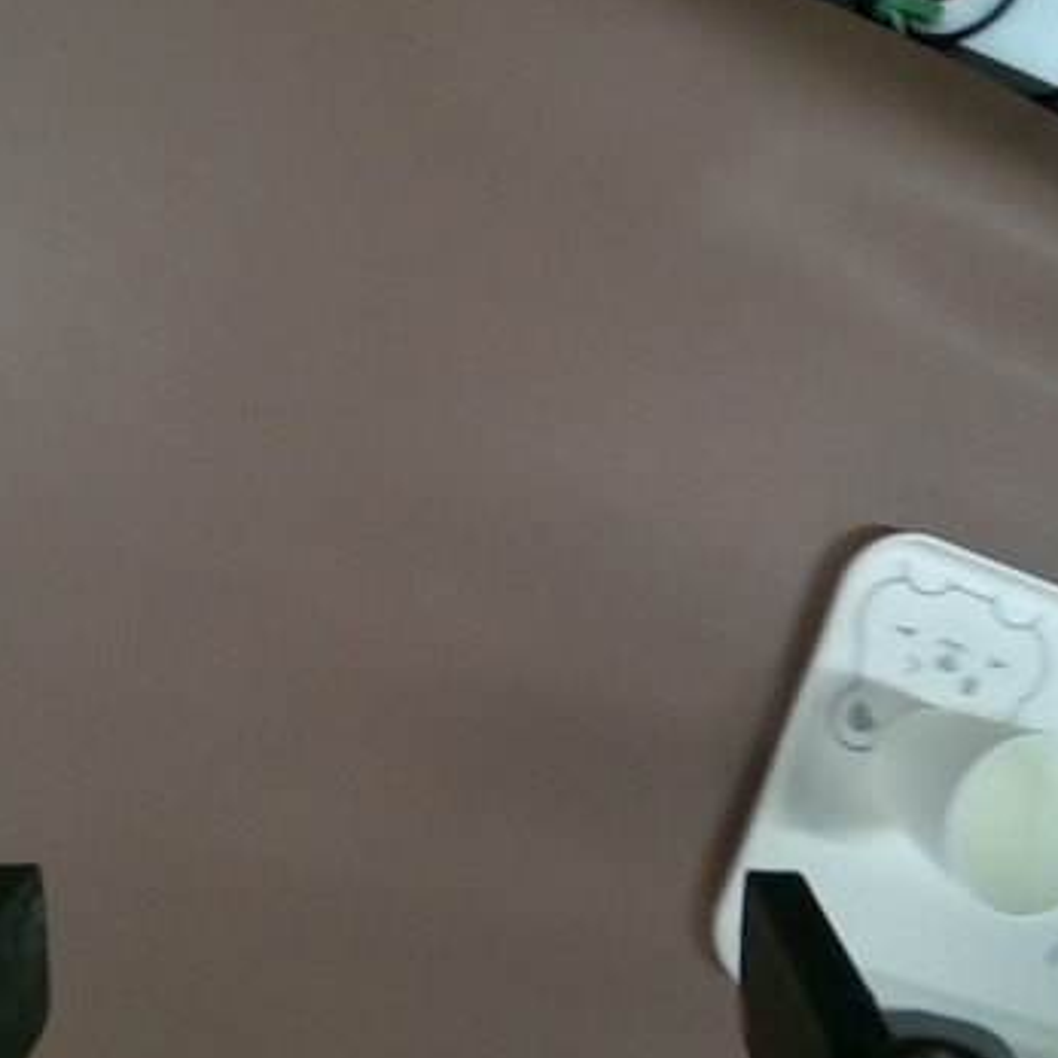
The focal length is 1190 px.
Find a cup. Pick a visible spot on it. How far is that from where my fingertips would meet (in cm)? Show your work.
Where the fingertips would meet: pixel (392, 932), depth ≈ 16.4 cm
Cup: pixel (1010, 806), depth ≈ 46.0 cm
Ahead = object depth - fingertip depth = 46.0 - 16.4 = 29.6 cm
Right of the fingertips ≈ 22.3 cm
Down from the fingertips ≈ 6.3 cm
Distance = sqrt(ahead^2 + right^2 + down^2) = sqrt(29.6^2 + 22.3^2 + 6.3^2) = 37.6 cm
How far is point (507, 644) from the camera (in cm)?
51.2
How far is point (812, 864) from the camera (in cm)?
53.8
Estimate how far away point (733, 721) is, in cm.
53.2
